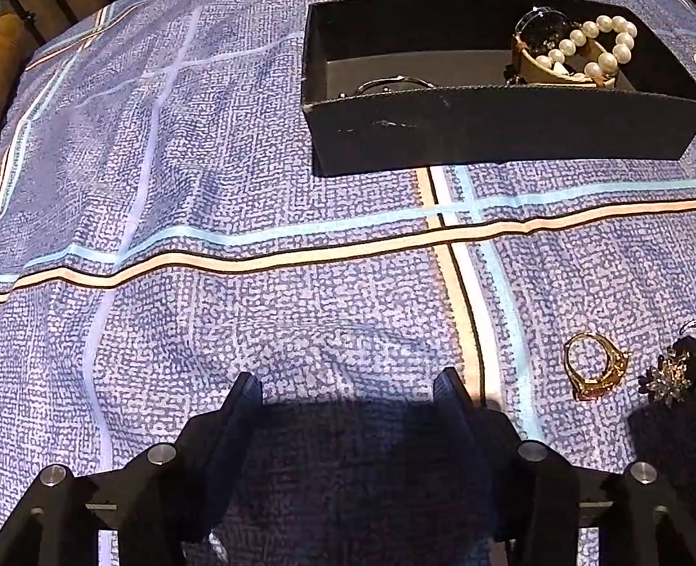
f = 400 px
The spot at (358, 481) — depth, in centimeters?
11 cm

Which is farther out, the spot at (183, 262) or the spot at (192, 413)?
the spot at (183, 262)

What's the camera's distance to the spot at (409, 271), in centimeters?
14 cm

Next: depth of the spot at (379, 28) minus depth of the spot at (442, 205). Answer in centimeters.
3 cm

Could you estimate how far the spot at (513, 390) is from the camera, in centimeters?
12 cm

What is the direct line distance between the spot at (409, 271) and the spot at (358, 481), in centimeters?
8 cm

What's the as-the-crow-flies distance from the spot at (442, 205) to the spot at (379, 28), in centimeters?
12 cm

